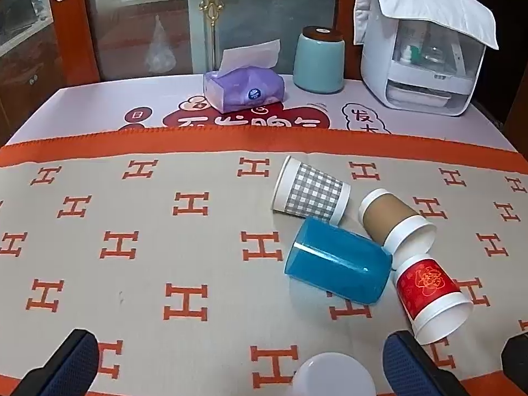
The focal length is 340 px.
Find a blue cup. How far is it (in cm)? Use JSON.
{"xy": [337, 260], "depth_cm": 32.1}
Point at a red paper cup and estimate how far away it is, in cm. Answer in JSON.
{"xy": [438, 307], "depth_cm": 26.9}
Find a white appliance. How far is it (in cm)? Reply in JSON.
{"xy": [426, 35], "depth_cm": 52.1}
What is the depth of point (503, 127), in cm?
178.0
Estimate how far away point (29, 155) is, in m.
0.541
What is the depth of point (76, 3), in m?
0.589
